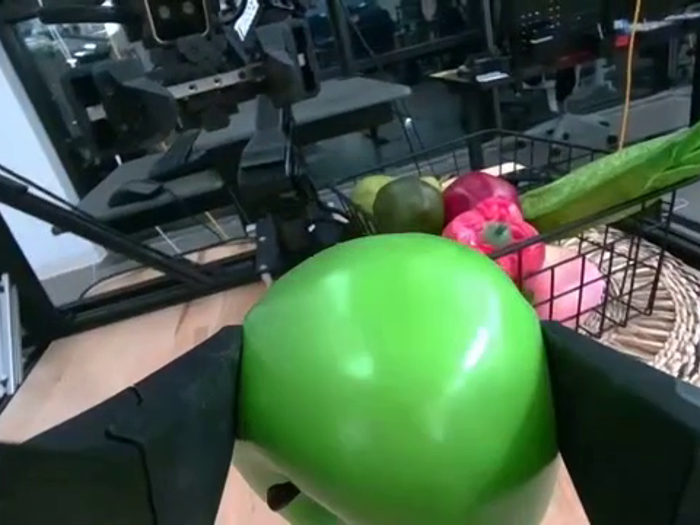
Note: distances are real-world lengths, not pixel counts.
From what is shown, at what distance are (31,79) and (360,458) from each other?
13.218ft

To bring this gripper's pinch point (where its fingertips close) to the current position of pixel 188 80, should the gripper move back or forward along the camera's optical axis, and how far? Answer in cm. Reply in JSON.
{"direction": "forward", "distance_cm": 21.9}

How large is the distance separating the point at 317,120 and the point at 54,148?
3222 mm

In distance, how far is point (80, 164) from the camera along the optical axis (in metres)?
3.477

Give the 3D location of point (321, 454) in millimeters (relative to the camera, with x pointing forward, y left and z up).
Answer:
(80, 5, -33)

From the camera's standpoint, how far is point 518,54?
2.079m

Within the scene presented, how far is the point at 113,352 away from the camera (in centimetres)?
56.3

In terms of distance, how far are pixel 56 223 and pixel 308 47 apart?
1.363 ft

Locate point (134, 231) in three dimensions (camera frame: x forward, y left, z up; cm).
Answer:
(93.3, 42.8, 6.2)

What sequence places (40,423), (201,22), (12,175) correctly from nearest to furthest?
(201,22) < (40,423) < (12,175)

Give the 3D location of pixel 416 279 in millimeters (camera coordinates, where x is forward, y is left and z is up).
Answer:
(91, -13, -3)

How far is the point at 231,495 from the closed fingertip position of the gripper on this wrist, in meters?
0.293

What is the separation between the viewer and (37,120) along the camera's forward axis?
3.258m

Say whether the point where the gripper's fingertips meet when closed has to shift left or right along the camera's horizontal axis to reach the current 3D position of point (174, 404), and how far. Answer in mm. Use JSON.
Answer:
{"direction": "left", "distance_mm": 36}

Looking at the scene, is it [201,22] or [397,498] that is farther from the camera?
[201,22]

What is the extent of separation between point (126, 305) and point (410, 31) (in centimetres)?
333.2

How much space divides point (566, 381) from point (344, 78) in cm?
143.6

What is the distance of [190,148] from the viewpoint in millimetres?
1141

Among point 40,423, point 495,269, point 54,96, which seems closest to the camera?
point 495,269

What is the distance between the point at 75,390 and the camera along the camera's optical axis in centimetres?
50.8

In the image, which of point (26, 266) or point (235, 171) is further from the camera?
point (235, 171)

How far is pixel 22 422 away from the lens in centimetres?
47.6

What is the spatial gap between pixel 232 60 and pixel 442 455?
13.67 inches

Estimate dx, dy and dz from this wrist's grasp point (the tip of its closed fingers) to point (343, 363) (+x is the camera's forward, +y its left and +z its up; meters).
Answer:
(-0.027, 0.011, 0.001)

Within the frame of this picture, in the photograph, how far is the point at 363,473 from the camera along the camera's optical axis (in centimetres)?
7.8

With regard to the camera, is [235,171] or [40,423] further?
[235,171]

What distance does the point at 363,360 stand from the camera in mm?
82
